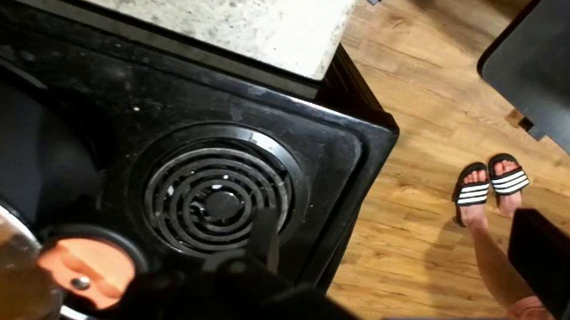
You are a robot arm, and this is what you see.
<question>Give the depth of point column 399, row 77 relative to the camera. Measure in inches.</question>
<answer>roughly 56 in</answer>
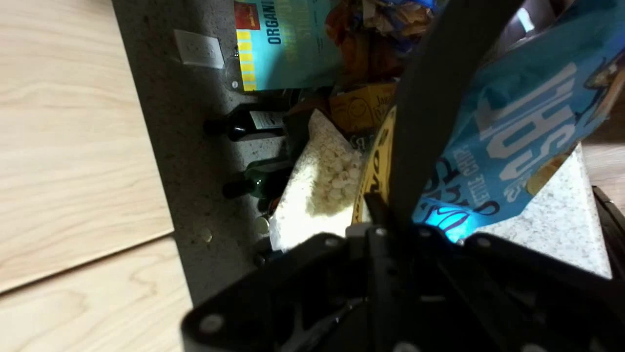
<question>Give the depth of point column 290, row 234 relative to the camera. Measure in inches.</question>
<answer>roughly 20 in</answer>
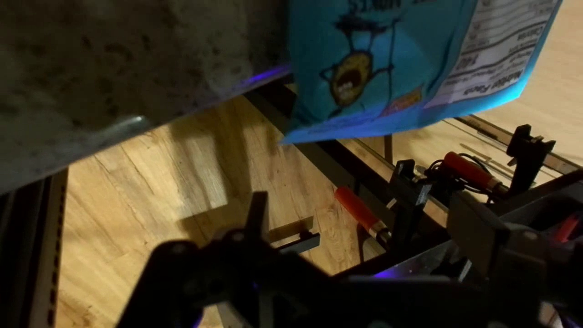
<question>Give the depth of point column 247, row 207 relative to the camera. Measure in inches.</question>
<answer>roughly 53 in</answer>
